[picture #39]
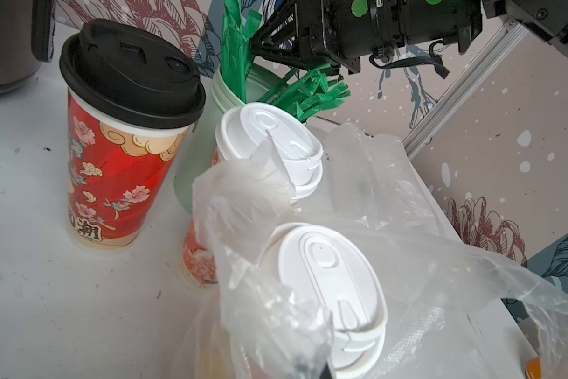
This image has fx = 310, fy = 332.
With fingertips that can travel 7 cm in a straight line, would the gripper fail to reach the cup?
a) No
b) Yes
b

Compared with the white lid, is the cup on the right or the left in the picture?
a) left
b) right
a

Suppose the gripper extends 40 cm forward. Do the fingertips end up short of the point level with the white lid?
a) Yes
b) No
b

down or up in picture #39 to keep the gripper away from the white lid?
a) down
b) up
a

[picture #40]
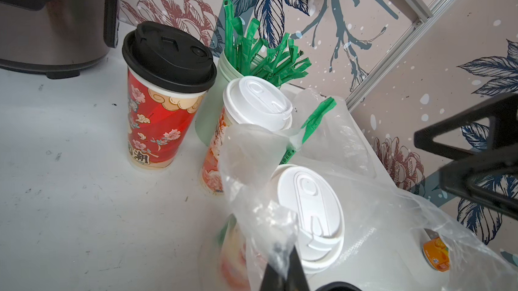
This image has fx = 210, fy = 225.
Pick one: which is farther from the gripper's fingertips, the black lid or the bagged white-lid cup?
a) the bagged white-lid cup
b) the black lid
b

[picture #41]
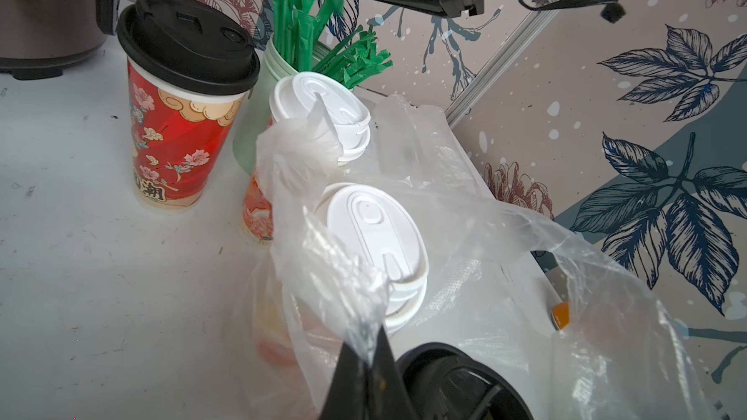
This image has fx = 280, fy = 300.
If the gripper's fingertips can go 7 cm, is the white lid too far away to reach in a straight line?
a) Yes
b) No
a

